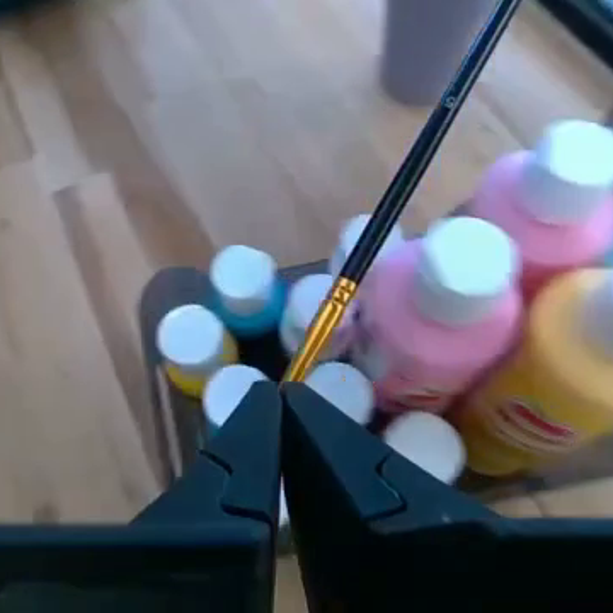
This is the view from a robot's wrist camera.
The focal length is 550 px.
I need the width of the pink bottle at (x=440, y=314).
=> 49 mm
